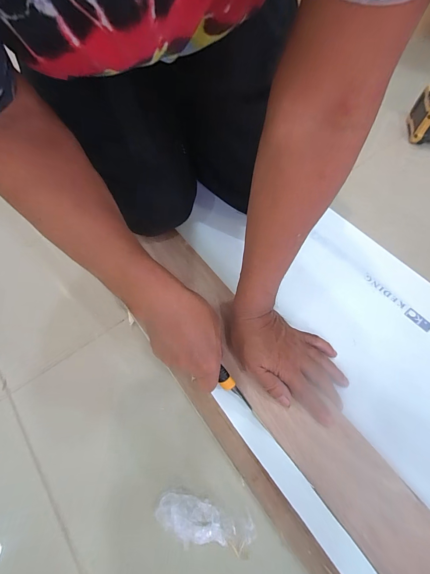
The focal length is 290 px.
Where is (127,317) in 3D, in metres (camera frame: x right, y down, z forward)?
(-0.134, 0.046, 0.438)

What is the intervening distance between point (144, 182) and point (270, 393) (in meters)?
0.328

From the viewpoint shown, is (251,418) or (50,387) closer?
(251,418)

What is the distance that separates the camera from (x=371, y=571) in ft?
0.842

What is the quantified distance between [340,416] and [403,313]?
0.203 metres

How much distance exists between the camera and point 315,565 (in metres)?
0.290

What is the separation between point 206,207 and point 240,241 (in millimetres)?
110

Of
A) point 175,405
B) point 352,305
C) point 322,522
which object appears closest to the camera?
point 322,522

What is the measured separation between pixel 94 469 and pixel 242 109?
20.64 inches

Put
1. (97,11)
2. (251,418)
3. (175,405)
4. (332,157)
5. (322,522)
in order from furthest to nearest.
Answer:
1. (175,405)
2. (251,418)
3. (322,522)
4. (332,157)
5. (97,11)

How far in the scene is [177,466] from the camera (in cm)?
34.5

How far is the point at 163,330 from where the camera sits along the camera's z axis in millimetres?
289

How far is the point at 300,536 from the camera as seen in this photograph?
29.8cm

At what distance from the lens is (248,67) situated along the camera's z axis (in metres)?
0.401

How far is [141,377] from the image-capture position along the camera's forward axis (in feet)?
1.325

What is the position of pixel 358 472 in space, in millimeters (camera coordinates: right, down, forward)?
(156, 201, 311)

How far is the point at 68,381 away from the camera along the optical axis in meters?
0.397

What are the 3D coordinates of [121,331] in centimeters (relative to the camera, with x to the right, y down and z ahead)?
(-14.1, 6.7, 43.1)

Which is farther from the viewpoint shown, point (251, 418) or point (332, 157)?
point (251, 418)

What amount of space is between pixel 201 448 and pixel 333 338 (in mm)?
265

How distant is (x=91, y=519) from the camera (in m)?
0.315

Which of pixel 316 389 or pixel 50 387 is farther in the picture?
pixel 50 387

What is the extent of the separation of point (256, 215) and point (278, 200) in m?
0.033
